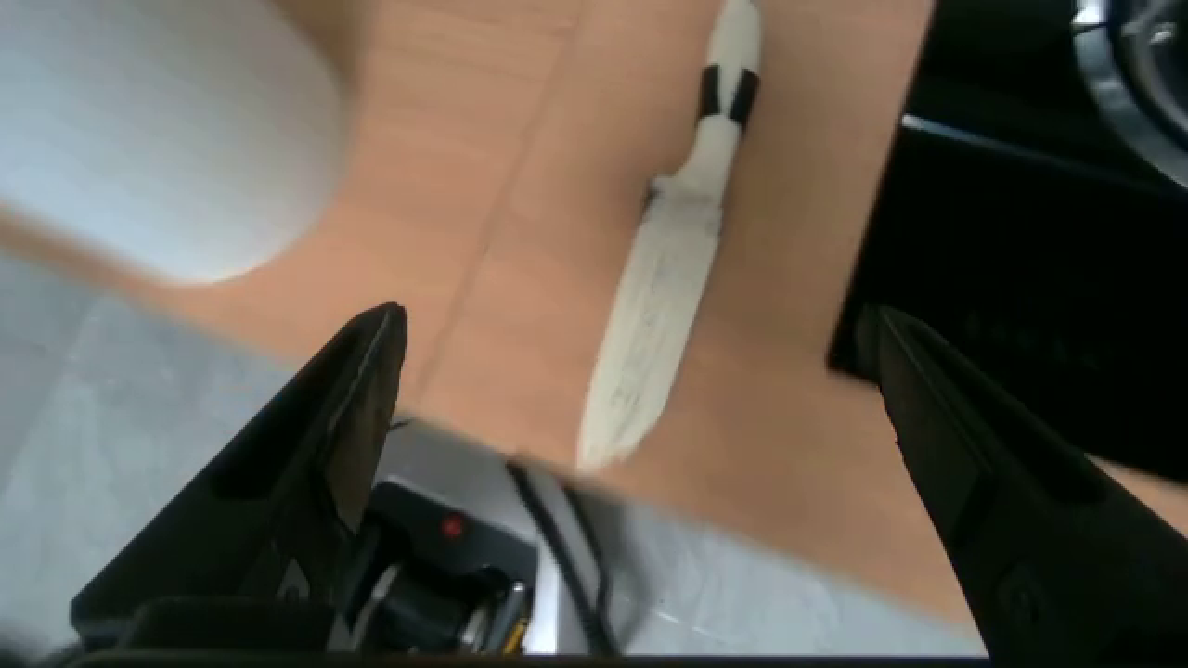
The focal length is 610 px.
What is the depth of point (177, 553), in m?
0.067
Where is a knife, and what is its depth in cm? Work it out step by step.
Pixel: (672, 277)
Edge pixels: (638, 227), (716, 253)
Span in pixels = sqrt((716 - 638)**2 + (253 - 227)**2) = 82 px
Real span ~ 4.3 cm
Distance from the camera = focal length * real span / span in pixels = 610 * 4.3 / 82 = 32.0 cm
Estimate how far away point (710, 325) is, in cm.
31.0
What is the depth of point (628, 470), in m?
0.301
